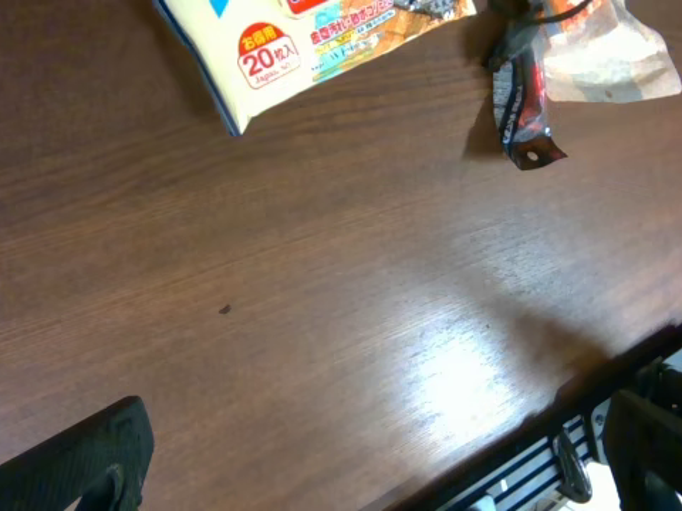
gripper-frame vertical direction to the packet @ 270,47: Up.
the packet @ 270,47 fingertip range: 27.0 cm.
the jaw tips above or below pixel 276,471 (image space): Above.
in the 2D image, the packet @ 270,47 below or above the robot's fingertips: Above.
